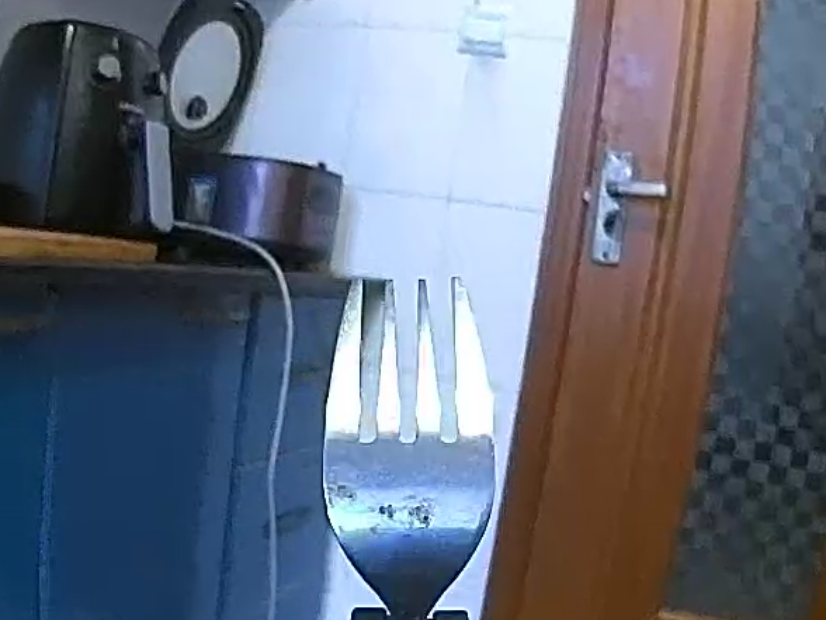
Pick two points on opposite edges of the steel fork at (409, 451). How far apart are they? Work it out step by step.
True size ≈ 2.4 cm
Opposite edges: (325, 451), (493, 451)
Apparent size = 493 - 325 = 168 px
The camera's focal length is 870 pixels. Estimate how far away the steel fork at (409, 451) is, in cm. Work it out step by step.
Depth = focal length · true size / apparent size = 870 · 2.4 / 168 = 12.4 cm
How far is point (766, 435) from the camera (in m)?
1.300
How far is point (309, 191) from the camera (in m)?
1.295
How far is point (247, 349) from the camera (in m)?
1.109
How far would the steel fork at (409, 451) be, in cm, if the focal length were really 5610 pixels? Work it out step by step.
Depth = focal length · true size / apparent size = 5610 · 2.4 / 168 = 80.1 cm
